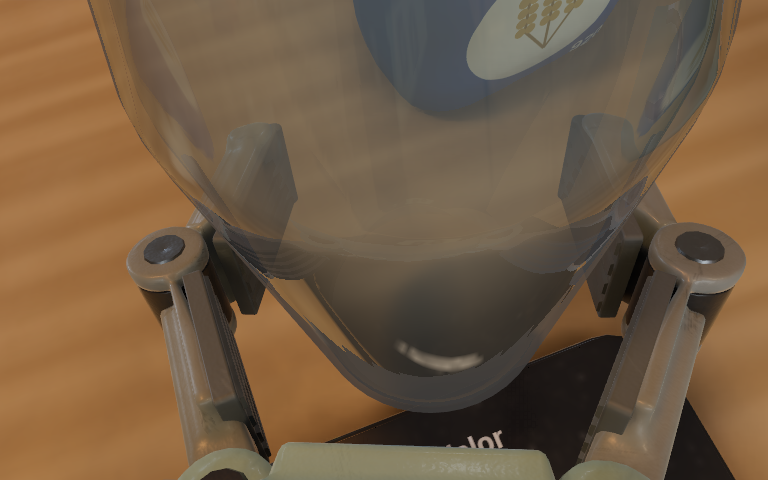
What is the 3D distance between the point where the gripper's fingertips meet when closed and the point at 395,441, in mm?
101

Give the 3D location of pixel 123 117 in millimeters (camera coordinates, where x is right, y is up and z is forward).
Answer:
(-139, 65, 285)

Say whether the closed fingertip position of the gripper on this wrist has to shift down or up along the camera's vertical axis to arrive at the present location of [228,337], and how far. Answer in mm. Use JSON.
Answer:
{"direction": "down", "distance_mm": 33}

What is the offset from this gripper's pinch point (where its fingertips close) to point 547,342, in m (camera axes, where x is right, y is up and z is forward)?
(0.056, -0.057, 0.079)

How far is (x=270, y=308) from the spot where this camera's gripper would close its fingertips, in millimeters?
122

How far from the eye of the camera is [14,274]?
0.25m

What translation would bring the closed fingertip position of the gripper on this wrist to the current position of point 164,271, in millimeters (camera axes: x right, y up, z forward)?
(-50, -21, -37)

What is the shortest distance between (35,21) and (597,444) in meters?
0.38

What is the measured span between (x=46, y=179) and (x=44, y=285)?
0.06 meters

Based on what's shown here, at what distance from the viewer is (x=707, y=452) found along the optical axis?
17.7 centimetres

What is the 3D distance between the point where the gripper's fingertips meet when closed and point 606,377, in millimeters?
109

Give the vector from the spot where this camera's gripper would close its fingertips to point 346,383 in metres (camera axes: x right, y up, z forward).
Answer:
(-0.025, -0.073, 0.080)

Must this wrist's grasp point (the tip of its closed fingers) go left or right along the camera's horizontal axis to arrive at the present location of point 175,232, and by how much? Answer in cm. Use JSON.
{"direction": "left", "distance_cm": 5.1}

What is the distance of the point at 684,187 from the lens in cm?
23.7

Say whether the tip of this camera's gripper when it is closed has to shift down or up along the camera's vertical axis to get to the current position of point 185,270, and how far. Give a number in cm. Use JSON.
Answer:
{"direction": "down", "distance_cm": 2.1}

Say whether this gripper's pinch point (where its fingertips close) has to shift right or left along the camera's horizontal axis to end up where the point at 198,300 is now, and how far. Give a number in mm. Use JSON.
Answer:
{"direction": "left", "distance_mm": 43}

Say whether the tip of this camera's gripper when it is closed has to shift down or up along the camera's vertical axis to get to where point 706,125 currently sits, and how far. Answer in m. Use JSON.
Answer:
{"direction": "up", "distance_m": 0.038}

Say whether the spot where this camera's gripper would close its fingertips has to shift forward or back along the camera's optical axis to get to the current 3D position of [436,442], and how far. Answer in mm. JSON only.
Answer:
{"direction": "forward", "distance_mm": 51}

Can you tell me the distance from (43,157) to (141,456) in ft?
0.55

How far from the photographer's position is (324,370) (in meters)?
0.22
